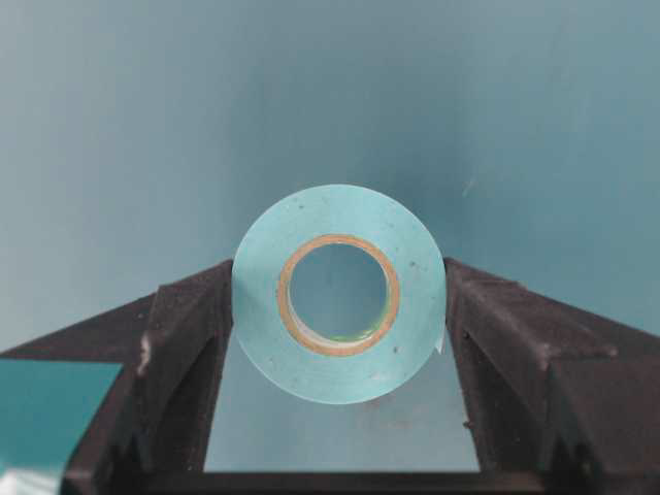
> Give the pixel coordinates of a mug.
I can't spot any mug.
> Which object lies further away from the lens, point (422, 341) or point (58, 182)?
Point (58, 182).
> For point (261, 237) and point (463, 338), whose distance to the camera is larger?
It would be point (261, 237).
> tape visible?
yes
